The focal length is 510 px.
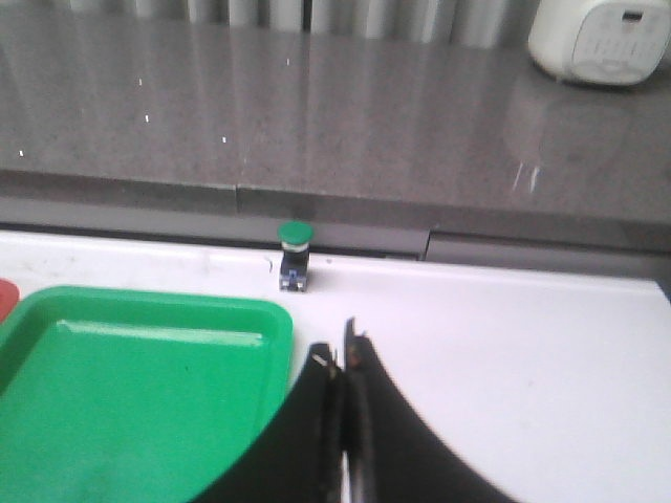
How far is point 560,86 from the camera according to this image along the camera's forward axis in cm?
91.7

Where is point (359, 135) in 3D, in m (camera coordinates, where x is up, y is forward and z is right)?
(0.141, 0.700, 0.036)

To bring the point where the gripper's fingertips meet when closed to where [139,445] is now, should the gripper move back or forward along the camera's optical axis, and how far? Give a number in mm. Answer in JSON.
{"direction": "forward", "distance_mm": 303}

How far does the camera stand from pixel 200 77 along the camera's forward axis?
819 millimetres

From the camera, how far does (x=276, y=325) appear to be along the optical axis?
50.1 cm

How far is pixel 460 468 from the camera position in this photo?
0.068 meters

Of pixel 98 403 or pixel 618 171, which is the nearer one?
pixel 98 403

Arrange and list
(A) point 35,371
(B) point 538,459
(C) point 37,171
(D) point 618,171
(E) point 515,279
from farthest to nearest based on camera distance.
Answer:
(D) point 618,171, (E) point 515,279, (C) point 37,171, (A) point 35,371, (B) point 538,459

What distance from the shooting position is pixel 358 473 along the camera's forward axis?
0.235 ft

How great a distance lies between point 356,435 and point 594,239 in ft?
1.966

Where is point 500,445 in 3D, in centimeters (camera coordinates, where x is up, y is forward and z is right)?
(-17.7, 44.5, 14.4)

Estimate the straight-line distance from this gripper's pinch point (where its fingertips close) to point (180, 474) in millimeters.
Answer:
346

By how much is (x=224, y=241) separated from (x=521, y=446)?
1.281ft

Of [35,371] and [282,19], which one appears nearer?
[35,371]

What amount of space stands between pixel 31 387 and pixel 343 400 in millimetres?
462

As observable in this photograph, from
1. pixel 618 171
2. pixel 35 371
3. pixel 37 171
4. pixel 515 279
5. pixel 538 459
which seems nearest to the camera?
pixel 538 459

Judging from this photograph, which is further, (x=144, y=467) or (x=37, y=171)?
(x=37, y=171)

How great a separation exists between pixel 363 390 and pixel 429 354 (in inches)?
17.67

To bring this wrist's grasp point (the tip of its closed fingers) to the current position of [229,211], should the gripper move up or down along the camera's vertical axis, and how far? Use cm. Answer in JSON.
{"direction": "up", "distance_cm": 6.4}

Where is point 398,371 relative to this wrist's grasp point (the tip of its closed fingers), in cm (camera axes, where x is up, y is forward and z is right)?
(-9.6, 38.3, 6.1)

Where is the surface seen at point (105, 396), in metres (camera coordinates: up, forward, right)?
(-0.137, 0.452, -0.197)

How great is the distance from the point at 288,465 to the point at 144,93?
76.9 centimetres

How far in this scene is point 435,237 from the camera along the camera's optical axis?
615 mm

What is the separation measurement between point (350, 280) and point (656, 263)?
371 millimetres

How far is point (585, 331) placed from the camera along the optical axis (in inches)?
22.15

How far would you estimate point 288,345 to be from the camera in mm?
481

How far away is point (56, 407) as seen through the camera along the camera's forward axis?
44.2 cm
